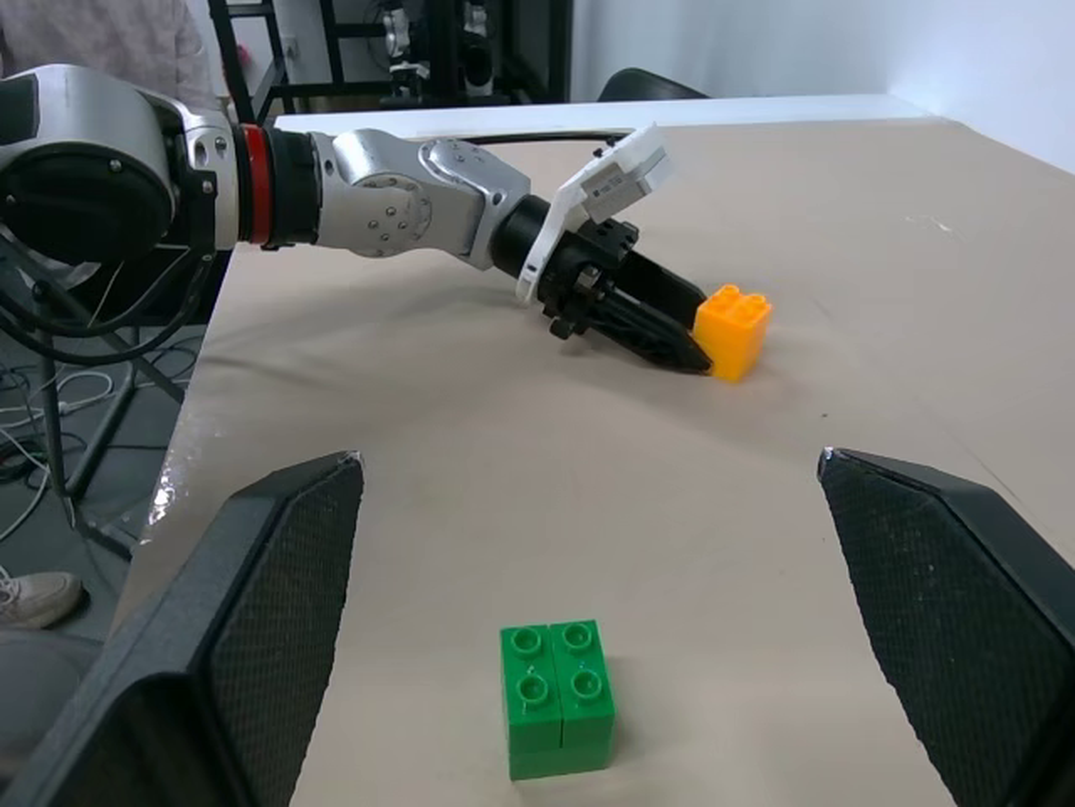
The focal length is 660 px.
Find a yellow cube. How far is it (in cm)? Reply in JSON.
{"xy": [734, 333], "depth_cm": 34.7}
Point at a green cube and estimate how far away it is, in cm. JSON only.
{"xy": [558, 695], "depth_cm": 19.6}
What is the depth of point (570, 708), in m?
0.19
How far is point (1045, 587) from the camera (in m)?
0.06
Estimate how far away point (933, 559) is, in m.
0.07
